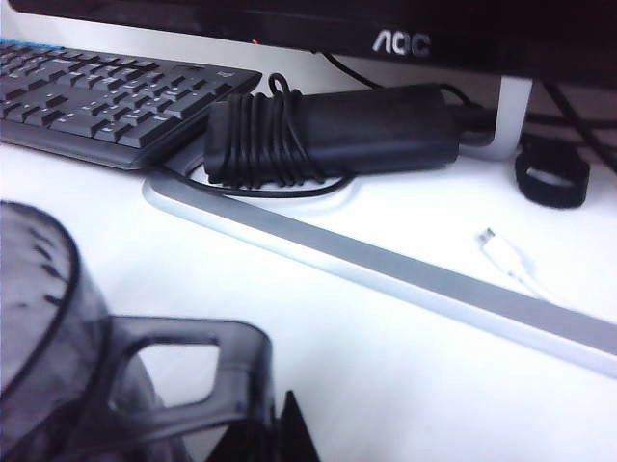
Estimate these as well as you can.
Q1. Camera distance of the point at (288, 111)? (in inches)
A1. 10.3 inches

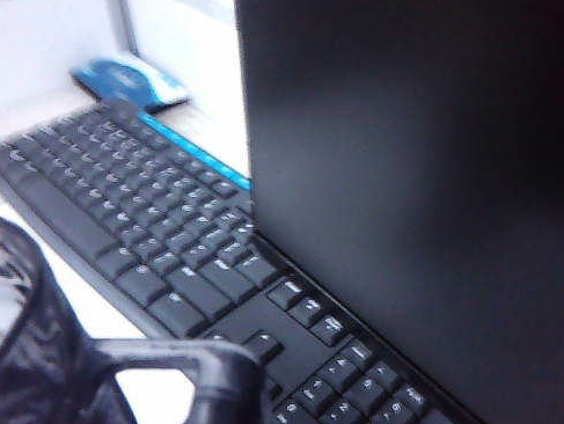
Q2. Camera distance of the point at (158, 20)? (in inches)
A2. 24.1 inches

